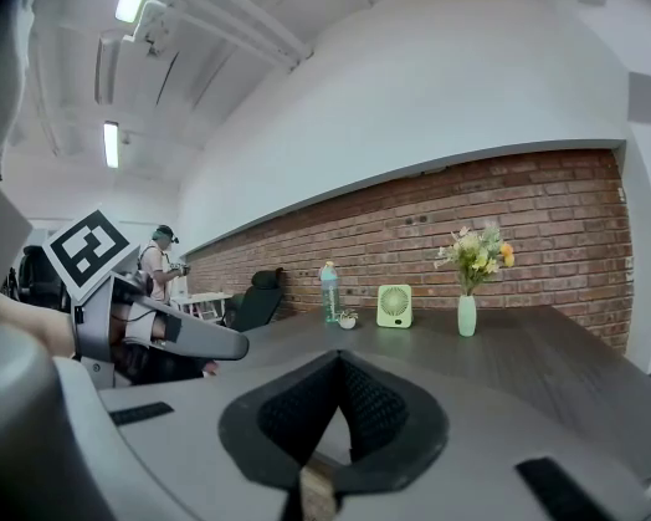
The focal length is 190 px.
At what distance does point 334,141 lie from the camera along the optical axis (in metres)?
0.992

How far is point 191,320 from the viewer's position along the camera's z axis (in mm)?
139

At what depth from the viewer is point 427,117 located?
0.663m

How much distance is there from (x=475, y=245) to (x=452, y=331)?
314 mm

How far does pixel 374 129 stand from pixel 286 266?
3.639 ft

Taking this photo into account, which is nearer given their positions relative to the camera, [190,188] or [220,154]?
[220,154]

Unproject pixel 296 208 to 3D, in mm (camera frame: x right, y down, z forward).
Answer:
(-206, -363, 1283)

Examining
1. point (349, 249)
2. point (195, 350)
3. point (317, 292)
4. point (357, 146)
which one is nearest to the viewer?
point (195, 350)

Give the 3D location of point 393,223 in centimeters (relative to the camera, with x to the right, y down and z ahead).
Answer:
(35.2, -19.7, 93.1)

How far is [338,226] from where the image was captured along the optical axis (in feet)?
3.773

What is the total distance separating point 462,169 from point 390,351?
0.856 m

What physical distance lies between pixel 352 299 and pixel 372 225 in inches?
17.54

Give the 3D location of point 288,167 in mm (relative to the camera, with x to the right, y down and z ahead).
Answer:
(-265, -653, 1241)

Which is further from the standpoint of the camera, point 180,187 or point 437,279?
point 180,187

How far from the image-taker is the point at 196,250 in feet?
9.851

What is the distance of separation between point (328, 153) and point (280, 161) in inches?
18.38

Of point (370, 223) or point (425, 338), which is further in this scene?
point (370, 223)

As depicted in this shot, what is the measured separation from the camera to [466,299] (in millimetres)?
468

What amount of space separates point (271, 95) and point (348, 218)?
153.2cm

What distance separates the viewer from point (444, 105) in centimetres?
60.8

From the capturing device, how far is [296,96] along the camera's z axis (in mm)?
1221

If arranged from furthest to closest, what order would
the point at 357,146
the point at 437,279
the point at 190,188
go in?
the point at 190,188 > the point at 357,146 > the point at 437,279

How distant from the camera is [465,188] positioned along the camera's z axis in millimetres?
699
